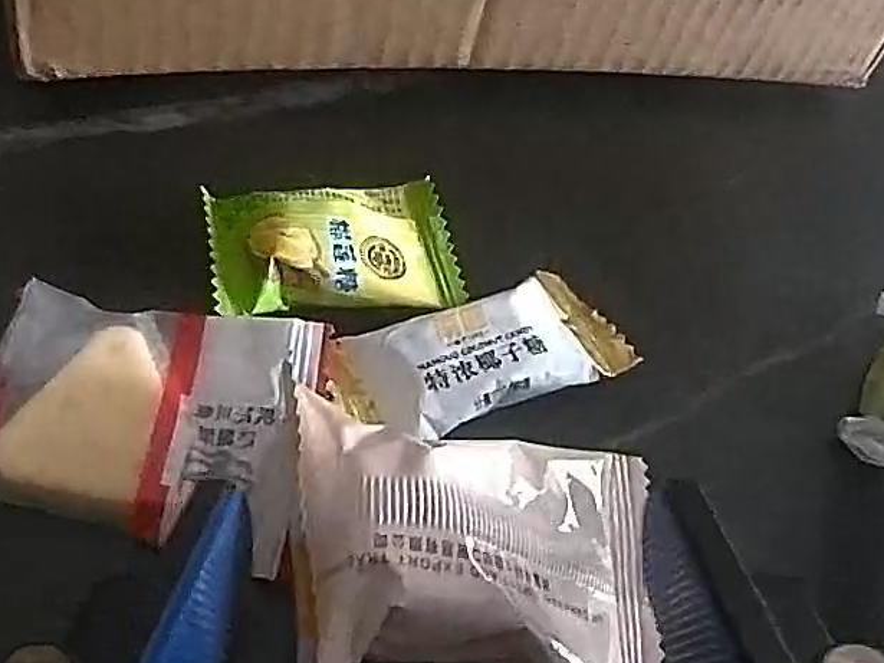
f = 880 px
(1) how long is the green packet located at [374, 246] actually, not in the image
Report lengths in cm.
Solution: 5
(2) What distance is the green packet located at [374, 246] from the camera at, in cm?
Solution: 16
